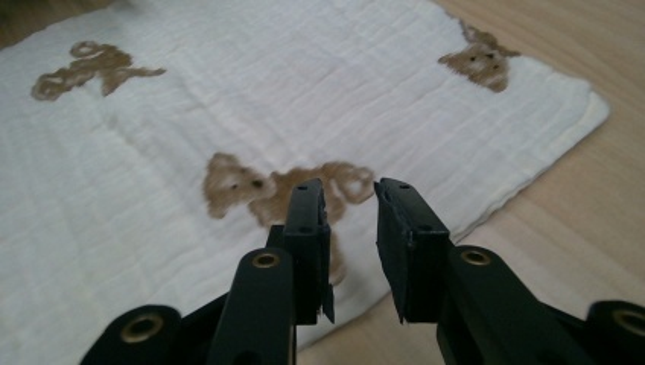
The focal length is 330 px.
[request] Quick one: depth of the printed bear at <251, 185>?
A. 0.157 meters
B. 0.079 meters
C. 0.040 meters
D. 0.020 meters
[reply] A
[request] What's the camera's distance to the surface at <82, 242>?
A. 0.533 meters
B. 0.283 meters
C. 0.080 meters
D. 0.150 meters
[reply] D
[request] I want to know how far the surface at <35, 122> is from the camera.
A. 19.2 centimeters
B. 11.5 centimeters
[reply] A
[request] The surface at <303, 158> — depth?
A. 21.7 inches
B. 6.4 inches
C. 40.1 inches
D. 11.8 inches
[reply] B
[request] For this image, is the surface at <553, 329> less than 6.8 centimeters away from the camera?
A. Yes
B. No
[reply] A
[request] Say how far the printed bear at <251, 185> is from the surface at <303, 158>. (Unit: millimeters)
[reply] 28 millimeters.
